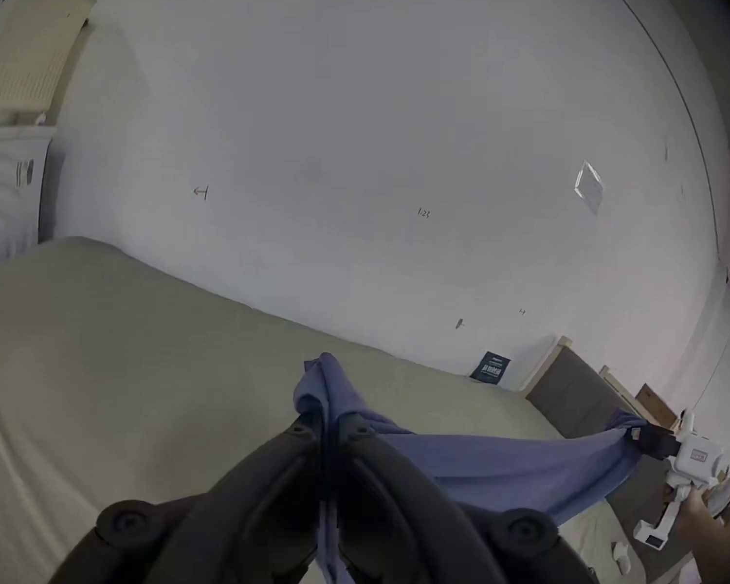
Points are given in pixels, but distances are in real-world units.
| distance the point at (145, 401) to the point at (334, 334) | 66 cm. |
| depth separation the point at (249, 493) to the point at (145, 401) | 27 cm. |
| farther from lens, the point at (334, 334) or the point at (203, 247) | The point at (334, 334). |
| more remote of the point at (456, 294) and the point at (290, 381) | The point at (456, 294). |
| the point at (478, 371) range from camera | 113 cm. |
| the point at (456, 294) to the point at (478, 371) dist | 42 cm. |
